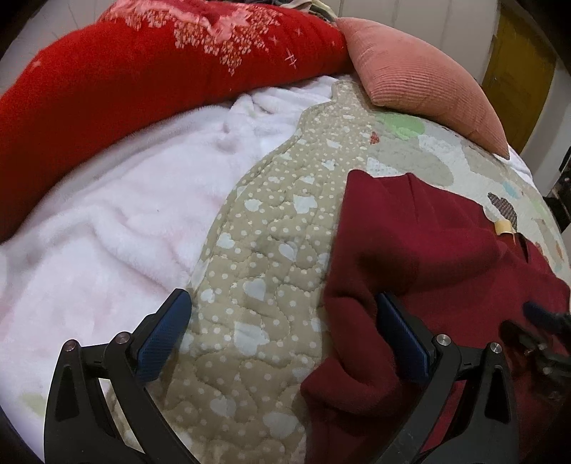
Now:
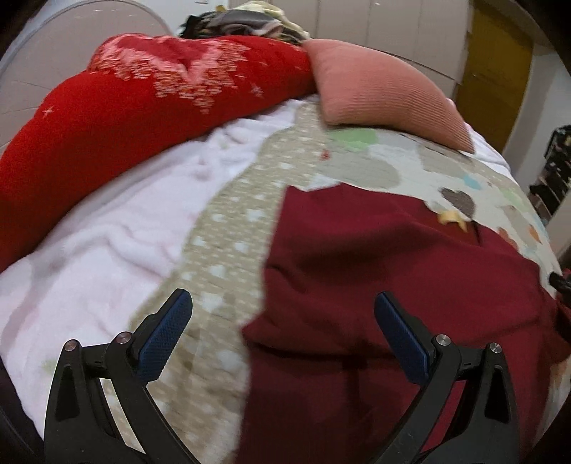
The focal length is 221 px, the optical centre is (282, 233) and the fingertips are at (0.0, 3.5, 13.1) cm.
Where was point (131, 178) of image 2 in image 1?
[133, 146]
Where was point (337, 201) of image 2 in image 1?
[408, 195]
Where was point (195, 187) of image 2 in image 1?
[215, 160]
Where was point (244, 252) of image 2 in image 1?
[293, 260]
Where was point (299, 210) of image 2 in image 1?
[371, 202]
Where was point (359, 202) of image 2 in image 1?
[429, 199]
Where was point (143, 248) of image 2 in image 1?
[140, 243]
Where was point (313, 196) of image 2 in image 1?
[384, 186]
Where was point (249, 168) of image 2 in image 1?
[290, 141]
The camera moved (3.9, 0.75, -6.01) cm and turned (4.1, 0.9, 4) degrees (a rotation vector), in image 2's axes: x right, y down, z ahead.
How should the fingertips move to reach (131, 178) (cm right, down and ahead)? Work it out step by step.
In image 1: (133, 146)
Lens distortion: too large to triangulate
Depth ≈ 24.8 cm
Right of the camera ≈ -21.0 cm
Down from the camera ≈ -7.6 cm
From the fingertips = (right, down, depth) - fingertips = (-21.0, -7.6, 24.8) - (0.0, 3.5, 13.1) = (-21.0, -11.1, 11.7) cm
Is that point where the fingertips would close? no
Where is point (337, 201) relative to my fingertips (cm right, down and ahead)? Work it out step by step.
In image 1: (408, 195)
Lens distortion: too large to triangulate
Depth ≈ 21.4 cm
Right of the camera ≈ 5.5 cm
Down from the camera ≈ -3.2 cm
From the fingertips = (right, down, depth) - fingertips = (5.5, -3.2, 21.4) - (0.0, 3.5, 13.1) = (5.5, -6.7, 8.3) cm
Is that point where the fingertips would close? no
